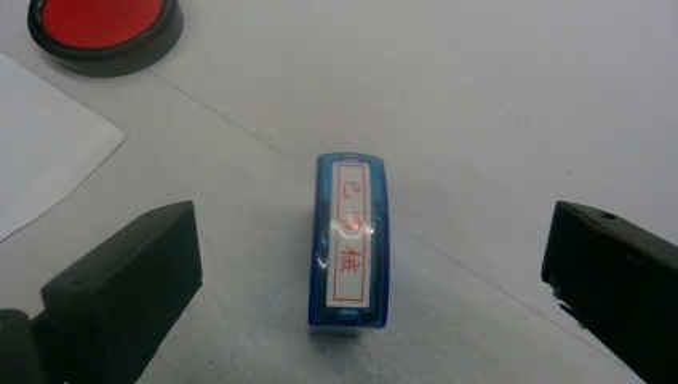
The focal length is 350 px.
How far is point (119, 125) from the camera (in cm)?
15.9
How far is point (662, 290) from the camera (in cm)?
6.1
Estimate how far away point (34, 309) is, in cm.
12.5
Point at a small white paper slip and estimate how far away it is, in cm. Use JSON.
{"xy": [349, 268], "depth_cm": 8.5}
